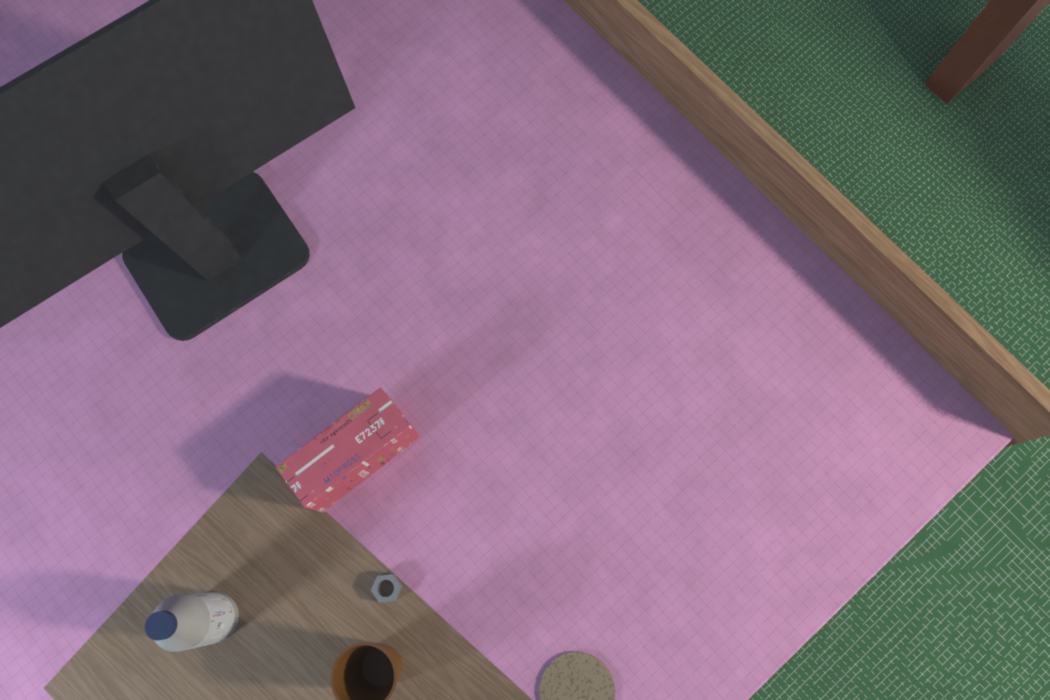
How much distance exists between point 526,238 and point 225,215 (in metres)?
0.417

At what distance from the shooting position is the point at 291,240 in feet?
3.955

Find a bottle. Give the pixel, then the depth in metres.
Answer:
(192,620), 0.971 metres

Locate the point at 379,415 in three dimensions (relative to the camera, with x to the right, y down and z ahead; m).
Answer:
(-0.176, 0.080, 1.061)

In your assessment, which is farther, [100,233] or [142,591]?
[142,591]

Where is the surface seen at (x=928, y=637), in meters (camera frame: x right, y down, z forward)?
(0.884, 0.630, 1.926)

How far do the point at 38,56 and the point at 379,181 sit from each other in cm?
55.0

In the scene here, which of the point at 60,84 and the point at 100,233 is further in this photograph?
the point at 100,233

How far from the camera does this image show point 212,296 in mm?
1188

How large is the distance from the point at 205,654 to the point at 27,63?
35.01 inches

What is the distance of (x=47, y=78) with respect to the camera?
778 mm

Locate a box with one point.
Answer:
(348, 452)

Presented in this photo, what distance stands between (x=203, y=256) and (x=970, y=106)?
196.2 cm

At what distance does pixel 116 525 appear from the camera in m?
1.126

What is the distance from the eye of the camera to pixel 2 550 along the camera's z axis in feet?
3.678

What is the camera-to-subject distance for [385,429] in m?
1.056

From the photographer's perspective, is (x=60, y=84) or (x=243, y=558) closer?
(x=60, y=84)

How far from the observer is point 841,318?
117.5cm

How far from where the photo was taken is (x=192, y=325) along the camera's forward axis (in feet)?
3.867
